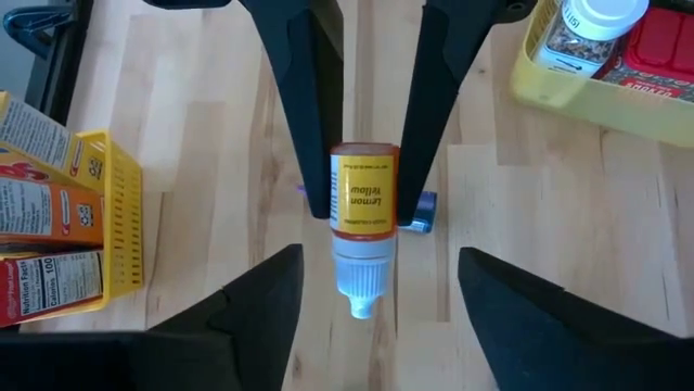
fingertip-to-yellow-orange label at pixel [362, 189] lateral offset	left: 7mm
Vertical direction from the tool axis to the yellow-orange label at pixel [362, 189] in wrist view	up
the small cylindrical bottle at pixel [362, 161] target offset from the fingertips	left: 7mm, up: 35mm and back: 13mm
